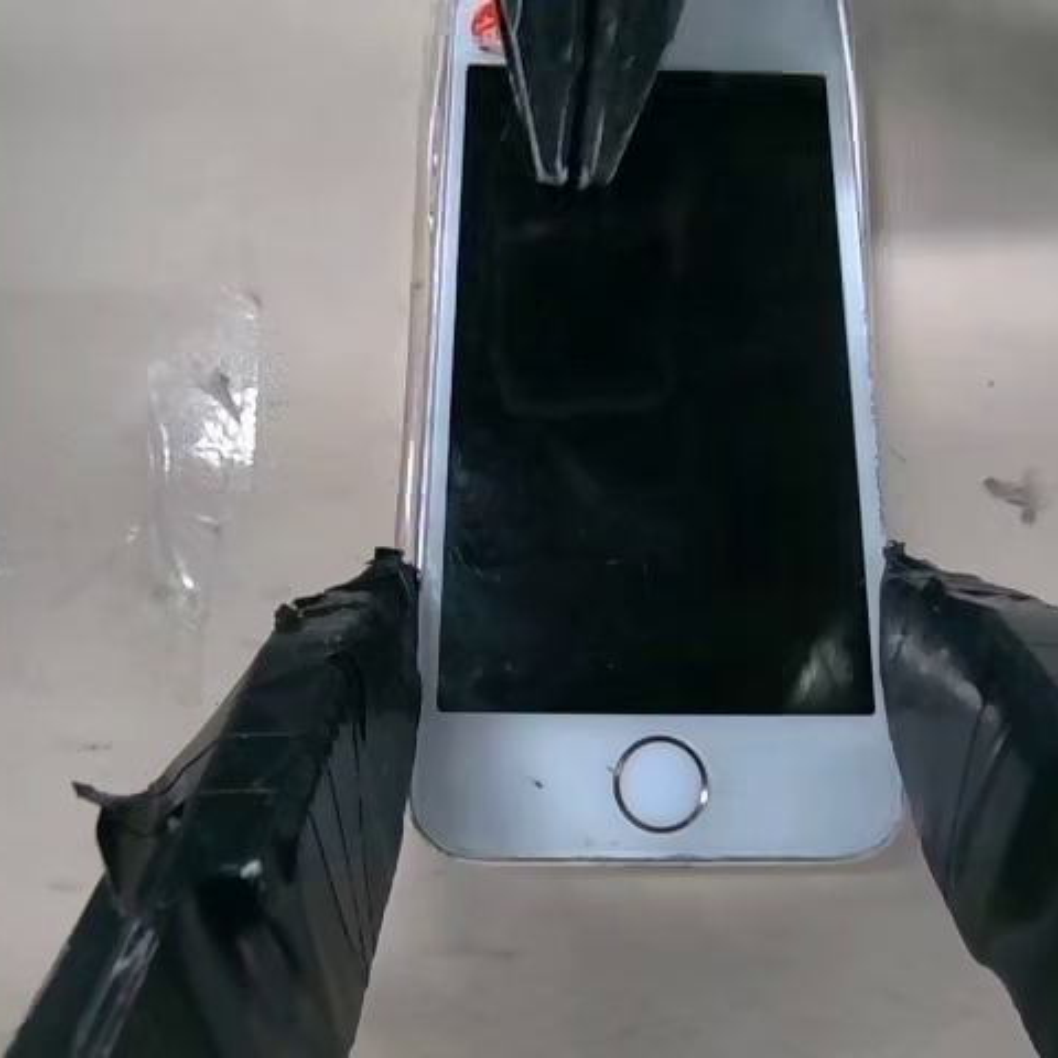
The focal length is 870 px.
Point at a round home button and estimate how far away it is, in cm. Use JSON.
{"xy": [662, 776], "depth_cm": 9.6}
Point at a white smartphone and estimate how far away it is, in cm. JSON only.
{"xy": [642, 497], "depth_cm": 10.5}
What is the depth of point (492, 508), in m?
0.104
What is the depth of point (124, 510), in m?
0.113
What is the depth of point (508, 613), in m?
0.101
